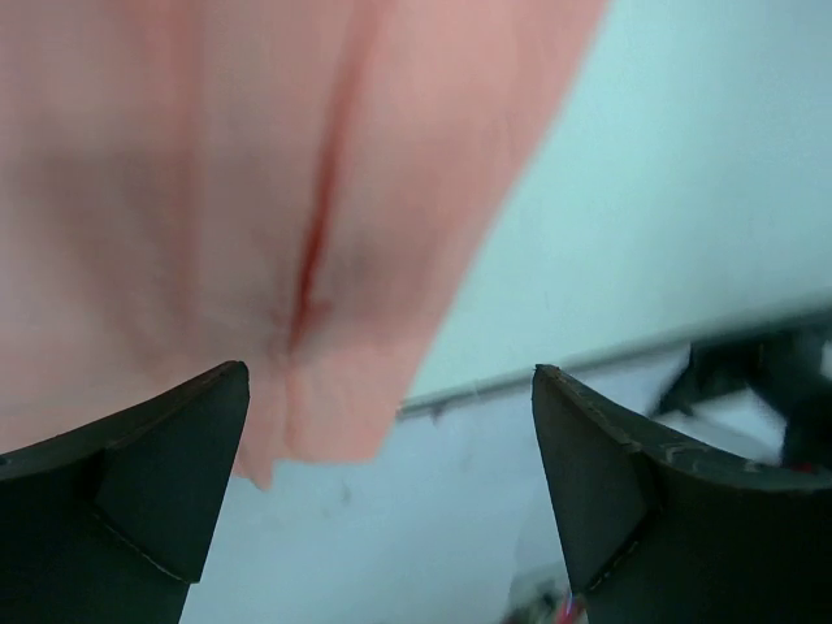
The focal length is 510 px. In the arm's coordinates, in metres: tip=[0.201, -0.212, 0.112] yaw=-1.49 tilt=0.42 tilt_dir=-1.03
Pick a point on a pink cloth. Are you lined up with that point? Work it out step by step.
Pink cloth: at (264, 182)
Spot straight below the gripper: (308, 216)
Offset right in the image ≈ -0.016 m
Offset up in the image ≈ 0.018 m
Image right, in the arm's axes = (cos(yaw), sin(yaw)) = (cos(-1.49), sin(-1.49)) = (0.081, -0.997)
Image up, in the arm's axes = (-sin(yaw), cos(yaw)) = (0.997, 0.081)
Move = offset right · image right + offset up · image up = -0.016 · (0.081, -0.997) + 0.018 · (0.997, 0.081) = (0.017, 0.017) m
Target = tip + move = (0.201, -0.212) + (0.017, 0.017) = (0.218, -0.195) m
Length of the move = √(0.017² + 0.017²) = 0.024 m
Lined up (within 0.02 m)? 0.024 ≥ 0.02, so no
